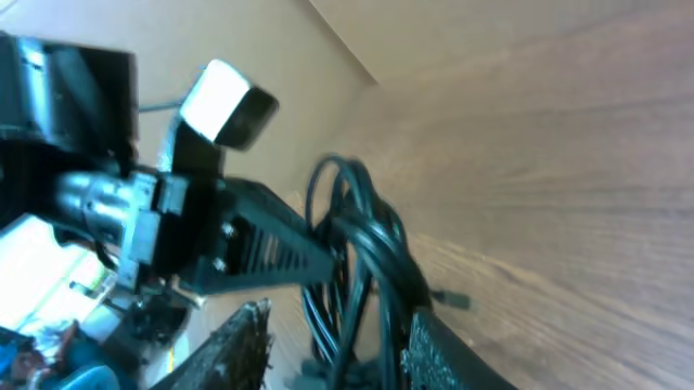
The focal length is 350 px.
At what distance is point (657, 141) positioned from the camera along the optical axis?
0.316m

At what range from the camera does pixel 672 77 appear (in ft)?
1.134

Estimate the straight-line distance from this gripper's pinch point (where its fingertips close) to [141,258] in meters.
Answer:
0.130

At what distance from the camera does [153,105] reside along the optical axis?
2.648 feet

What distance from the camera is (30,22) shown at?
0.699 metres

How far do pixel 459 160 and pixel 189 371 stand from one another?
1.607 feet

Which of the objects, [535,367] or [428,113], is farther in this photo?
[428,113]

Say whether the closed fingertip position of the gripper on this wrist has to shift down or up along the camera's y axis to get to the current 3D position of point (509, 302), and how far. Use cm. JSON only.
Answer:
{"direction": "down", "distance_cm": 6.6}

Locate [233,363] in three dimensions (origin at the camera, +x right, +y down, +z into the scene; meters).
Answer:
(-0.020, 0.031, 0.064)

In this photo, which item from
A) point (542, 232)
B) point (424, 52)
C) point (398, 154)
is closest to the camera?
point (542, 232)

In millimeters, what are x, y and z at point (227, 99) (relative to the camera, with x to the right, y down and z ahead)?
(-64, -52, 194)

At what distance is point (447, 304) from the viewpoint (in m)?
0.366

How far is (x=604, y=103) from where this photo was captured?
38.5cm

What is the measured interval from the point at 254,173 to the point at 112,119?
73.5cm

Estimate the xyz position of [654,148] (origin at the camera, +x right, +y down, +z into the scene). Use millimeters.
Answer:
(280, -40, 314)

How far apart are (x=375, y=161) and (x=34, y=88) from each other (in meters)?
0.547

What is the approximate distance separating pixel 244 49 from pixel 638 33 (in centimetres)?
77.9

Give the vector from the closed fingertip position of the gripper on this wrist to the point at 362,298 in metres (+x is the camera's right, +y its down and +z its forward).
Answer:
(0.008, 0.007, 0.046)

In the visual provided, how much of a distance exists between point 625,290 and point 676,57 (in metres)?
0.264

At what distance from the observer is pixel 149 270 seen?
0.587 ft

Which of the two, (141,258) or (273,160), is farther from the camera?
(273,160)

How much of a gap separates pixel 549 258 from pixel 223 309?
653mm

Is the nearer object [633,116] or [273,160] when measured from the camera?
[633,116]

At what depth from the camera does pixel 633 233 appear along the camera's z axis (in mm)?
283

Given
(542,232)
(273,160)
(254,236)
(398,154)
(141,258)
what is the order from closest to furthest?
(141,258) → (254,236) → (542,232) → (398,154) → (273,160)

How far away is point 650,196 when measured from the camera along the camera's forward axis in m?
0.292

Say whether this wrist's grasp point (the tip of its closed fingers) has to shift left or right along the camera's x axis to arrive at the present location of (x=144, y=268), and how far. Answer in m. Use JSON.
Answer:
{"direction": "left", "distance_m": 0.102}
